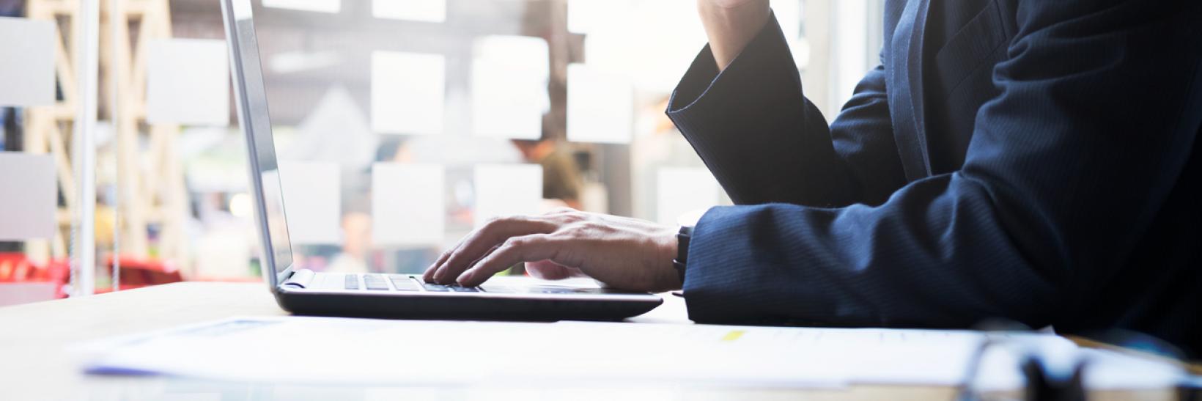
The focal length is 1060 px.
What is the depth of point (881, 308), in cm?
23.4
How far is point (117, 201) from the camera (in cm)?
73.7
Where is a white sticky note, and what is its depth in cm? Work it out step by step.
Pixel: (510, 86)
Endpoints: (506, 137), (512, 36)
Span in pixels = √((512 - 506)² + (137 - 36)²) = 101 px
True span ≈ 7.6 cm
Depth = focal length · true span / span in pixels = 1060 · 7.6 / 101 = 79.8 cm
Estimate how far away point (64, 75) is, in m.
0.72
